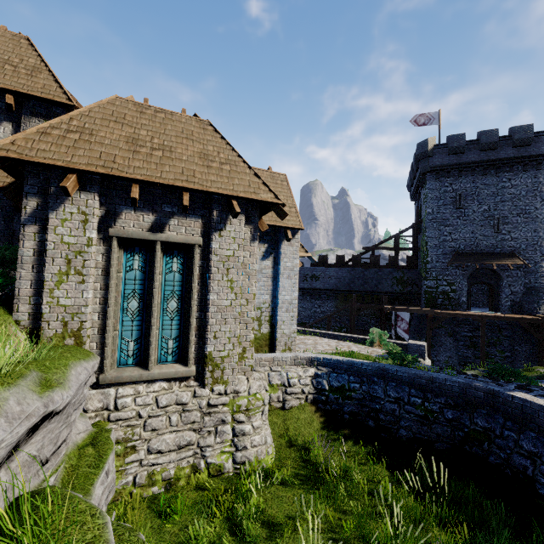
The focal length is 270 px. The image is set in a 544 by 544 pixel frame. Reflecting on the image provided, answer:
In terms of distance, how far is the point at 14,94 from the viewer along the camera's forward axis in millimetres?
8477

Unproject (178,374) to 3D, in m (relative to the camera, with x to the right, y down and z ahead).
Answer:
(-2.60, 2.84, 7.54)

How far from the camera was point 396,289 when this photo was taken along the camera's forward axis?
99.1 ft

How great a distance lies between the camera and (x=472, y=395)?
823 cm

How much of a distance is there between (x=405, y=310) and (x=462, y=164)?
15428 millimetres

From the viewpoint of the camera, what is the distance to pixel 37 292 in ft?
21.2

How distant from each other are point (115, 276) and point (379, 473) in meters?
9.18

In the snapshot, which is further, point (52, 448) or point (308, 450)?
point (308, 450)

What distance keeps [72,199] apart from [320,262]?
2923 cm

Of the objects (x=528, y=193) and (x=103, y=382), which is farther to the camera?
(x=528, y=193)

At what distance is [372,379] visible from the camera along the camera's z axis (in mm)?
9688

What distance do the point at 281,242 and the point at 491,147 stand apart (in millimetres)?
26212

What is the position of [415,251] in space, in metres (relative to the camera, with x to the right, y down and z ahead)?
(16.46, -2.39, 31.25)

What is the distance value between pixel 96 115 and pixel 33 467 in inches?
328

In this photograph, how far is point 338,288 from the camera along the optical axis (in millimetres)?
31984

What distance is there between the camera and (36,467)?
4105mm

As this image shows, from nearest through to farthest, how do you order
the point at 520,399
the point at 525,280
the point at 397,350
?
the point at 520,399
the point at 397,350
the point at 525,280

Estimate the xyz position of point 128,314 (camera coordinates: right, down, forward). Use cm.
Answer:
(-386, 116, 734)

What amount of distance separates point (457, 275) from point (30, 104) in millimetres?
31958

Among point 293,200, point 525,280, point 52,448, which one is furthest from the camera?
point 525,280

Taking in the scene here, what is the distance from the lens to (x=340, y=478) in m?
7.62

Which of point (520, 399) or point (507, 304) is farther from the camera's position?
point (507, 304)

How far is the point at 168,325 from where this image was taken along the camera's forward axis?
25.4 ft
